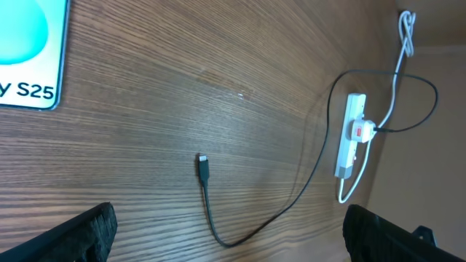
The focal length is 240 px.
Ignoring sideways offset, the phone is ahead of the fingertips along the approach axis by 9.8cm.
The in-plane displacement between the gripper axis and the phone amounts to 12.9cm left and 7.1cm up.
